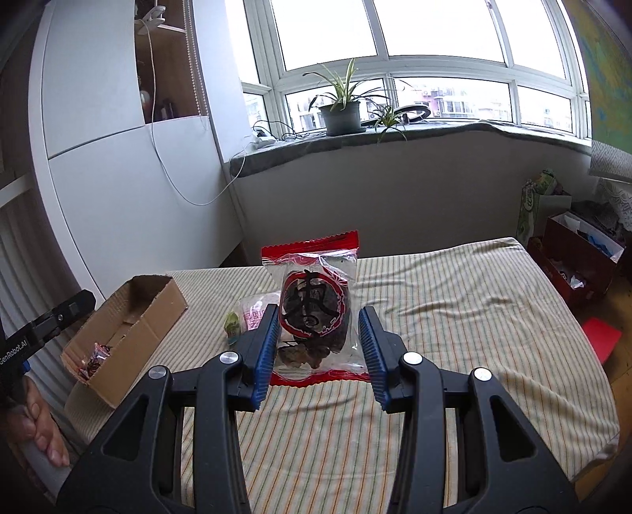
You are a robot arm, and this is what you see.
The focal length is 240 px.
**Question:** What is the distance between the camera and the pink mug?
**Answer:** No pink mug visible.

